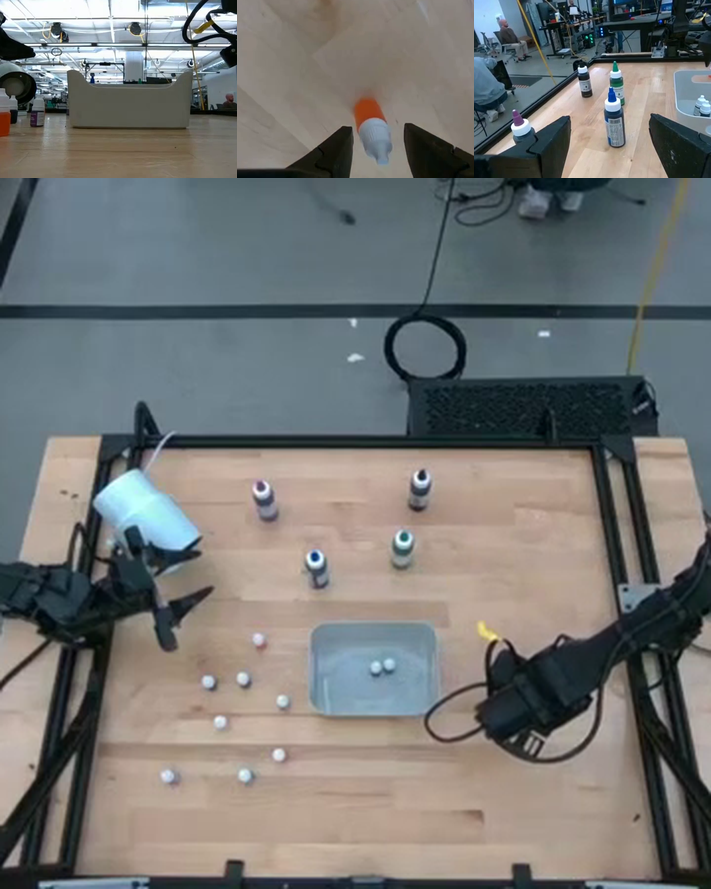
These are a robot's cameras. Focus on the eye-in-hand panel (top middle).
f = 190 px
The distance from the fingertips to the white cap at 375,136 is 1 centimetre.
